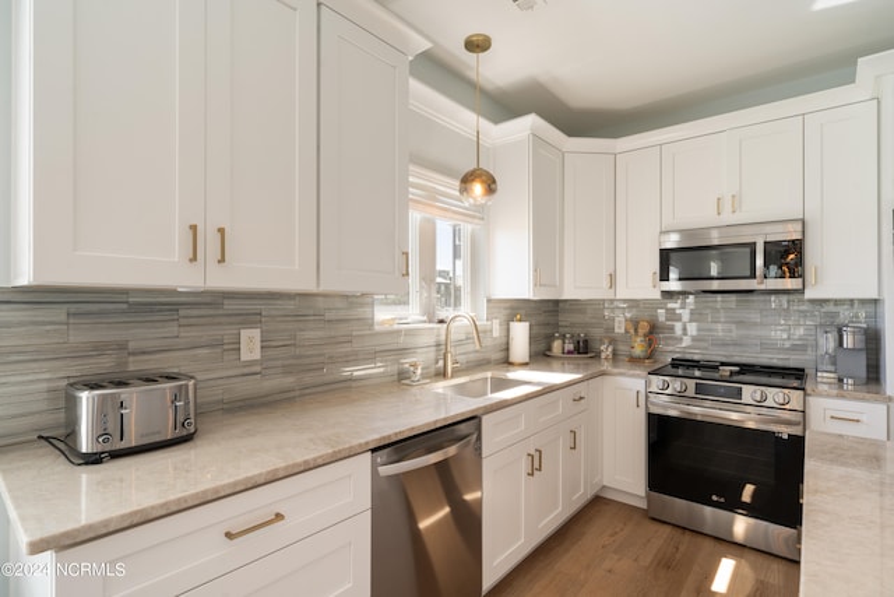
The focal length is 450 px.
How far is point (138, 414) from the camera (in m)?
1.189
